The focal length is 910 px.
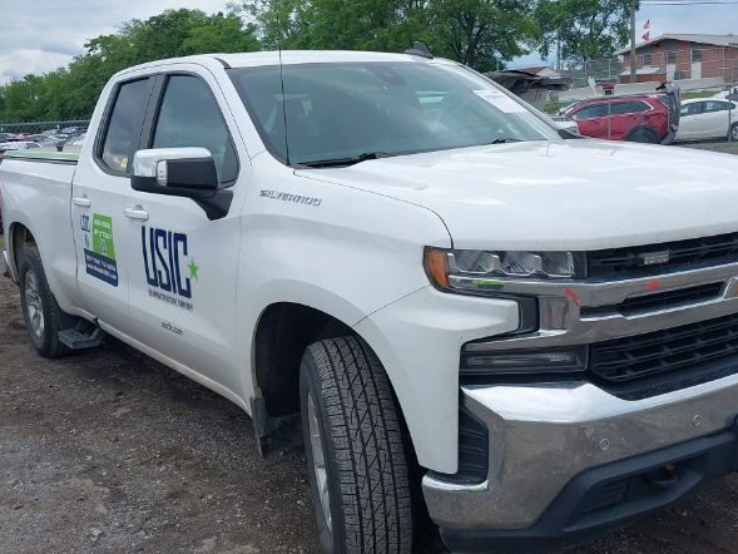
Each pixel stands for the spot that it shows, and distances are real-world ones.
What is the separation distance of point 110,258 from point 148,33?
6190 centimetres

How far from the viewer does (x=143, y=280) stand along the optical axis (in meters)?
4.44

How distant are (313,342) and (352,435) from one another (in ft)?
1.73

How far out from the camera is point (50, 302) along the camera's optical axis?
6060 mm

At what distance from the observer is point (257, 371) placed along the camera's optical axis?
357 centimetres

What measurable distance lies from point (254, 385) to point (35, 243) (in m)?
3.26

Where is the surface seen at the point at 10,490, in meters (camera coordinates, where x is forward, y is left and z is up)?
(4.34, 1.68, -1.00)

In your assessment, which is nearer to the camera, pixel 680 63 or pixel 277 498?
pixel 277 498

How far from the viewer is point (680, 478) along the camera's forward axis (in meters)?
2.73

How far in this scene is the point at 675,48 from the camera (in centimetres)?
7199

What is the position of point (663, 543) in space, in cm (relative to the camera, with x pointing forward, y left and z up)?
(346, -111, -101)

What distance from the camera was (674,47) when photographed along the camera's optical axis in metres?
72.0

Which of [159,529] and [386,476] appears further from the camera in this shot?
[159,529]

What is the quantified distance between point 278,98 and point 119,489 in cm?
195

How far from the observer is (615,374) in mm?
2630

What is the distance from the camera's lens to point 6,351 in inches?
272

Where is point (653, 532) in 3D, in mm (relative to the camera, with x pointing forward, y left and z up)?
(3560, -1106, -990)

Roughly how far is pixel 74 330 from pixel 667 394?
4508 mm

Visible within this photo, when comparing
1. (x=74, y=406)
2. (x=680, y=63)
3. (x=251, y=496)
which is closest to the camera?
(x=251, y=496)

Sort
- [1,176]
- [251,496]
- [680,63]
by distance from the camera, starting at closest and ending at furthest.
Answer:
[251,496], [1,176], [680,63]

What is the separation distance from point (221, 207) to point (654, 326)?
1.77m

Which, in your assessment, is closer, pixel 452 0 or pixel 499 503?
pixel 499 503

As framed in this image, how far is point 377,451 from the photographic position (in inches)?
114
